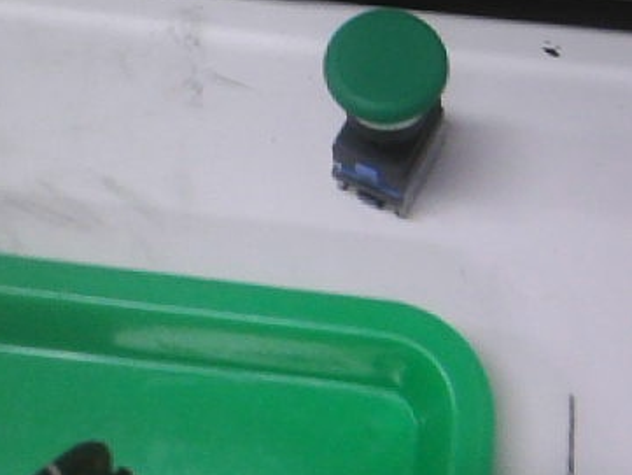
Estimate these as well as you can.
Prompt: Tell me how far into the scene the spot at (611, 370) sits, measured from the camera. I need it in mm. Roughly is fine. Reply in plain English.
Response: That's 296 millimetres.

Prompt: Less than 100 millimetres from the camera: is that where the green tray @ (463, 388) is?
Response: No

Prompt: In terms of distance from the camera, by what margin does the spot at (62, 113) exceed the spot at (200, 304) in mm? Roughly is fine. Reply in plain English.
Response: 65 millimetres behind.

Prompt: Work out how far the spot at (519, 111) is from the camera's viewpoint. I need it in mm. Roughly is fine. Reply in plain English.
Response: Estimated at 335 millimetres.

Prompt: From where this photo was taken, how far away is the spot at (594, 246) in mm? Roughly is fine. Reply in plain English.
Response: 313 millimetres.

